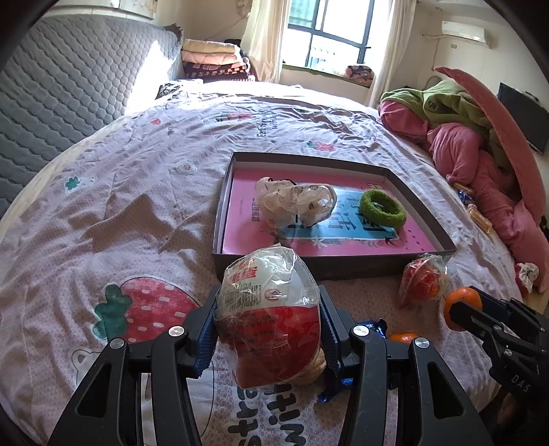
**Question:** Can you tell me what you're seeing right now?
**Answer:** My black grippers are over a bed with a patterned sheet, one holding a clear plastic bag with red contents, near a shallow dark-edged box with a pink and blue inside, in a room with a bright window.

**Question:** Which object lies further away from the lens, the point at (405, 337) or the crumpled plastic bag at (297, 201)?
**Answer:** The crumpled plastic bag is further away.

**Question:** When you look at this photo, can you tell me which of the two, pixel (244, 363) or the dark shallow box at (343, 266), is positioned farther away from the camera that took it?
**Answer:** I'd go with the dark shallow box at (343, 266).

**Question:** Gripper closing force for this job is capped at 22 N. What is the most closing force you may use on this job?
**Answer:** I may use at most 22 N of closing force.

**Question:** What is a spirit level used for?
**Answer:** It is used to check whether a surface is perfectly horizontal or vertical.

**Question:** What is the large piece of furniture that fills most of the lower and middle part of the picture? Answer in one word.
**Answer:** Bed

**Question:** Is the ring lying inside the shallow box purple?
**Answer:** No, the ring in the box is green.

